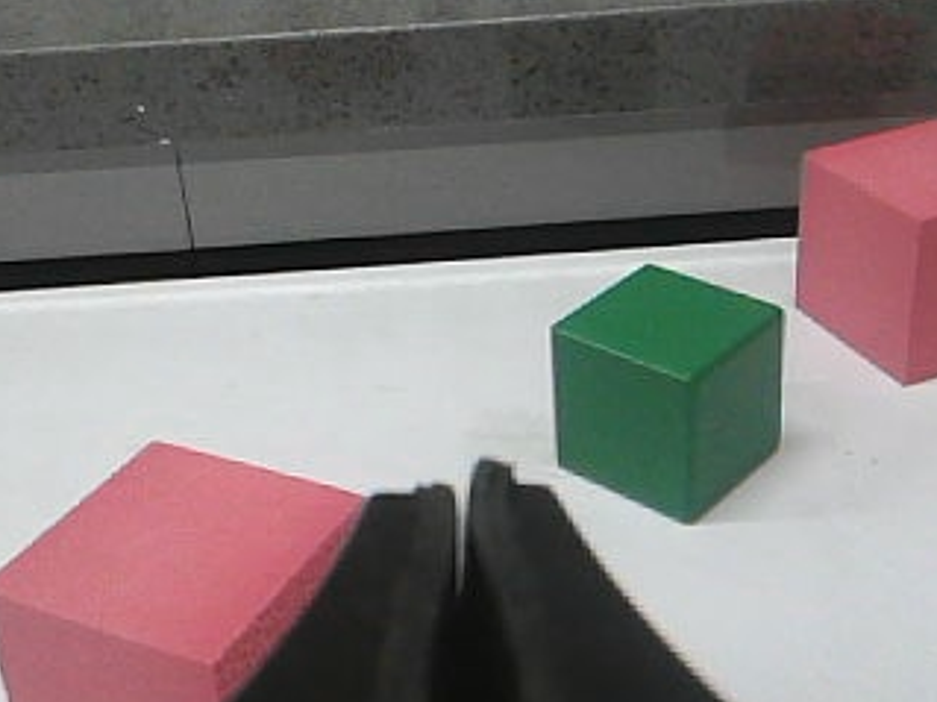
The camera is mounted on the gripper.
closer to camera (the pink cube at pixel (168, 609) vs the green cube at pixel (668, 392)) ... the pink cube
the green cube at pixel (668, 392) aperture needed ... 6.4 cm
